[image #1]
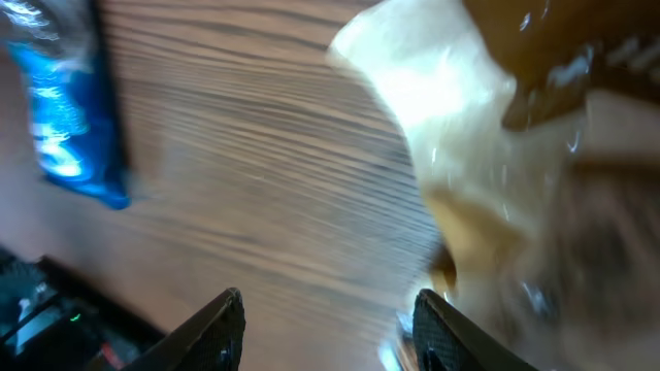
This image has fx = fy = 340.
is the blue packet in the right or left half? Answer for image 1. Left.
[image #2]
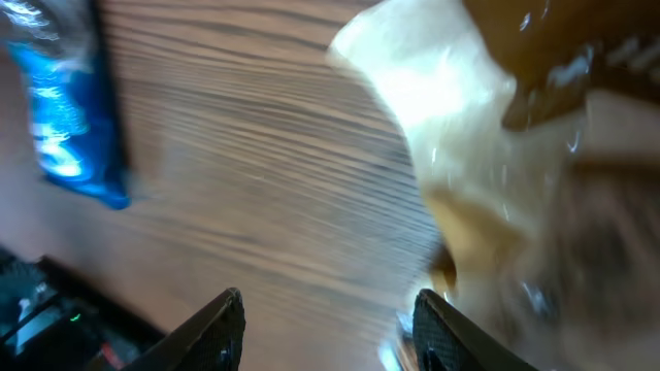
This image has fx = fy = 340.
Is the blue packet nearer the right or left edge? Left.
